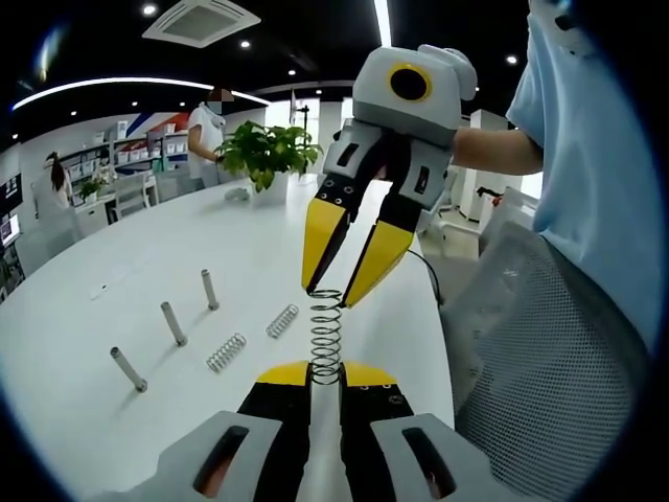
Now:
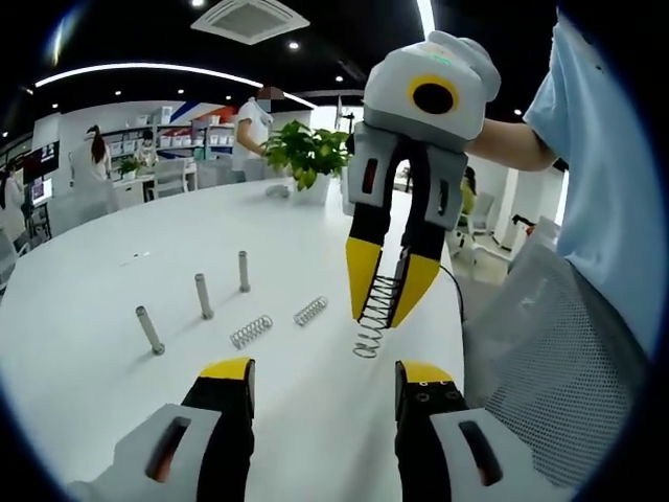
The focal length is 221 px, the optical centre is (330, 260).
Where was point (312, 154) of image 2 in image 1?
[267, 153]
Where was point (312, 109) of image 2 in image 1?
[266, 106]
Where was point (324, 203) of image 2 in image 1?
[284, 202]
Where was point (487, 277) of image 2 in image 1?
[458, 252]
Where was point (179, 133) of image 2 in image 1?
[135, 147]
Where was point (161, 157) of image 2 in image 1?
[120, 174]
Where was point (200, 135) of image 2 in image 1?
[156, 146]
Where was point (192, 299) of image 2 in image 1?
[163, 328]
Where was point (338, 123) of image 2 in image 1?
[292, 118]
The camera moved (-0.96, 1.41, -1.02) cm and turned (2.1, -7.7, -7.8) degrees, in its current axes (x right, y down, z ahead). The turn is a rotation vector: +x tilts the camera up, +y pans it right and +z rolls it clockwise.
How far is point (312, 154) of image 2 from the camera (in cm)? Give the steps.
In image 1: (267, 153)
Lens distortion: too large to triangulate
Depth: about 73.5 cm
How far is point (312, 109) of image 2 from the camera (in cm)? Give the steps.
In image 1: (266, 106)
Lens distortion: too large to triangulate
Depth: about 525.9 cm
